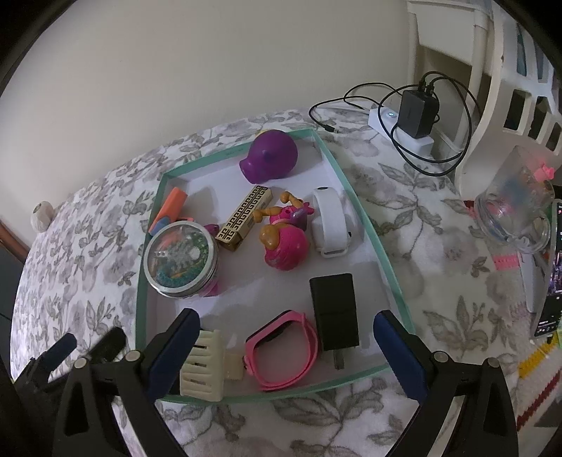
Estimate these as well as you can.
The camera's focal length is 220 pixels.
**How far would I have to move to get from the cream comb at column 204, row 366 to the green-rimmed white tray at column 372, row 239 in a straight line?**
16.0cm

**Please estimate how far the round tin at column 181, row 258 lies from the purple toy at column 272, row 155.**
14.3cm

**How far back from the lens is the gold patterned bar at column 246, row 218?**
21.0cm

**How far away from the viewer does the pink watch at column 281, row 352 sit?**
15.7cm

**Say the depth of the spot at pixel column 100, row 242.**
26.8cm

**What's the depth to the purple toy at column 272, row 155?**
22.1cm

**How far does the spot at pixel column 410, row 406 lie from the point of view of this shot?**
11.6cm

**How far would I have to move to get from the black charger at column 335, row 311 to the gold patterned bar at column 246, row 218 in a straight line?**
12.6cm

